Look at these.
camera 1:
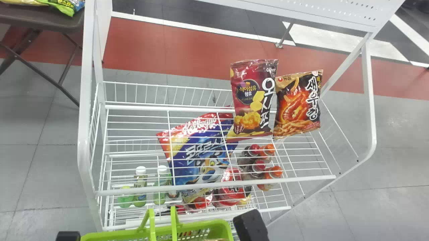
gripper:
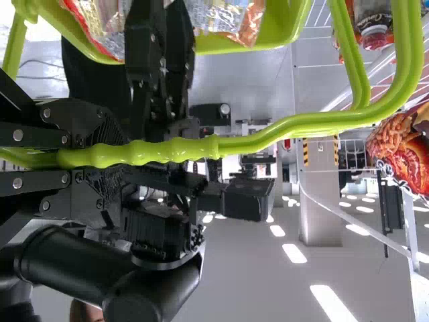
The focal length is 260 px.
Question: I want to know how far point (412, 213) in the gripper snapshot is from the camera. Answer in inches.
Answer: 24.2

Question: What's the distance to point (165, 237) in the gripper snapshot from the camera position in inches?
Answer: 11.5

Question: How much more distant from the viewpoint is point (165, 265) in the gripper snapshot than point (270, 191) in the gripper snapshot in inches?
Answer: 1.7

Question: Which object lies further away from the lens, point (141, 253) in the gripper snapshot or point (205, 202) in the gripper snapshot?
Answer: point (141, 253) in the gripper snapshot

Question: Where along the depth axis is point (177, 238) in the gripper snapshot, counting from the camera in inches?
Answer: 11.3

